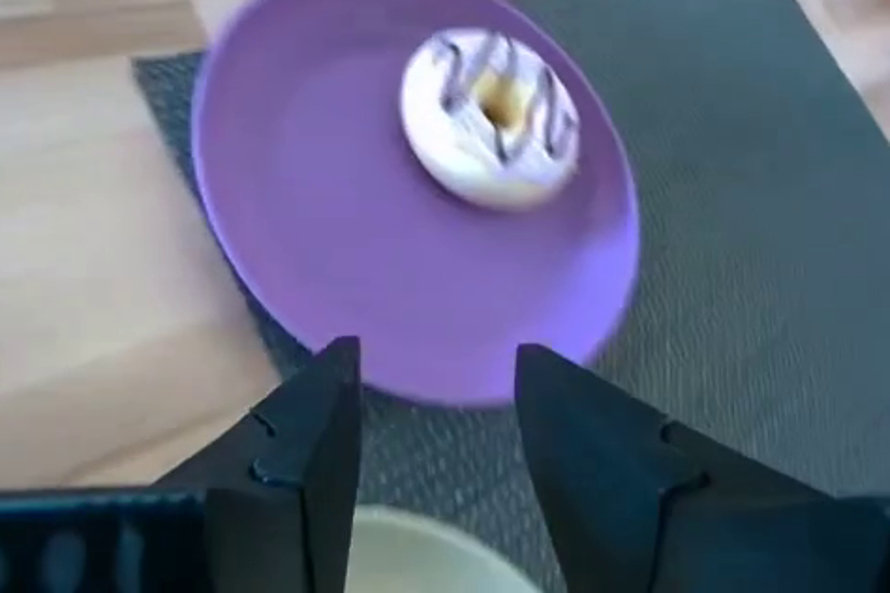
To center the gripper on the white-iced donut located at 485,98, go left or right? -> Right.
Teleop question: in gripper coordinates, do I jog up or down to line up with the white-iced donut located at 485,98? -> Up.
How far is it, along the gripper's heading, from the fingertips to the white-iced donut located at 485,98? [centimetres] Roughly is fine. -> Approximately 17 centimetres.
